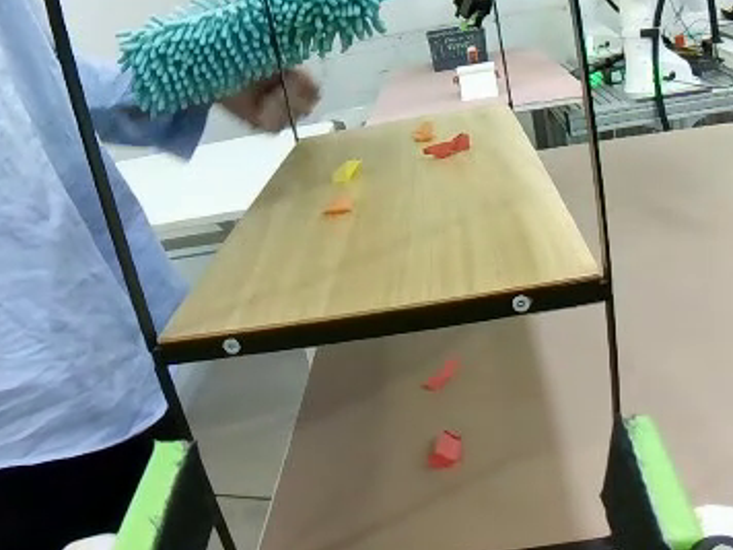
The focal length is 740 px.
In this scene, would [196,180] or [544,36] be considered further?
[544,36]

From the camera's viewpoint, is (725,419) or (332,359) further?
(332,359)

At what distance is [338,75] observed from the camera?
3.366m

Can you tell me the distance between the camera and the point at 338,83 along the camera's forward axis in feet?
11.098

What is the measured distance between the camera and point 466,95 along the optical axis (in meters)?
1.937

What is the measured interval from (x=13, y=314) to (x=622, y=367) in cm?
43.2

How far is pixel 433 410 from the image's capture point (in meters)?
0.523

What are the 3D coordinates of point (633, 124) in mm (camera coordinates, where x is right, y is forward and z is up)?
(715, 1874, 398)

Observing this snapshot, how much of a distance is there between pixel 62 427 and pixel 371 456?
221 mm

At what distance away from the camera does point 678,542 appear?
0.322ft

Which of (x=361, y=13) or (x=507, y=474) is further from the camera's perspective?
(x=361, y=13)

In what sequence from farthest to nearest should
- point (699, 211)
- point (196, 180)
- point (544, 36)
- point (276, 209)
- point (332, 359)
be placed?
point (544, 36) > point (196, 180) > point (699, 211) > point (332, 359) > point (276, 209)

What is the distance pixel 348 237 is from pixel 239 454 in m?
1.647

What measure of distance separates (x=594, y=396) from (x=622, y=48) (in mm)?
1787

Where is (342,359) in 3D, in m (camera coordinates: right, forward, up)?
(-0.020, 0.619, -0.071)

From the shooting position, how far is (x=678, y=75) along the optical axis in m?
1.879

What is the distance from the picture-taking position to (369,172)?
51.6 centimetres

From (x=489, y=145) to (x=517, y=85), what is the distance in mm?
1638

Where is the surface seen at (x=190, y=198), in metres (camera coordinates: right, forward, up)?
(-0.330, 1.359, 0.142)

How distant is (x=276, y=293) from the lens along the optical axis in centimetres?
35.3

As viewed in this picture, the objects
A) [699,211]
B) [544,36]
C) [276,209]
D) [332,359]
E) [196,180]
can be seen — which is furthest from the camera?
[544,36]

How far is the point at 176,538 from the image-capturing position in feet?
0.378

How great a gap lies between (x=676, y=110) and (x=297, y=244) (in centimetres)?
171.5
